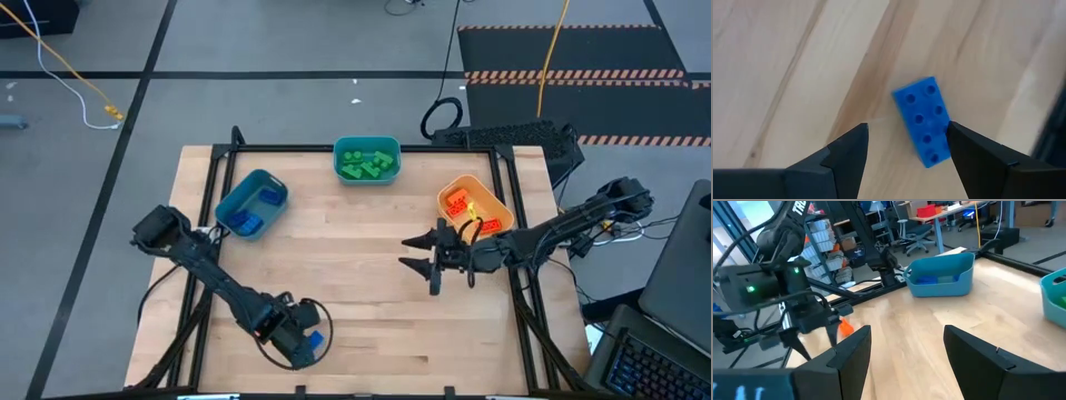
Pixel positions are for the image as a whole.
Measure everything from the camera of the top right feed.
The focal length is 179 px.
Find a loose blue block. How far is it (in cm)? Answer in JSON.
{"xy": [925, 120], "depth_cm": 13.5}
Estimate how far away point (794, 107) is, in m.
0.138
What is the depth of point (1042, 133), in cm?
18.9
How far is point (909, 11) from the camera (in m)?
0.149
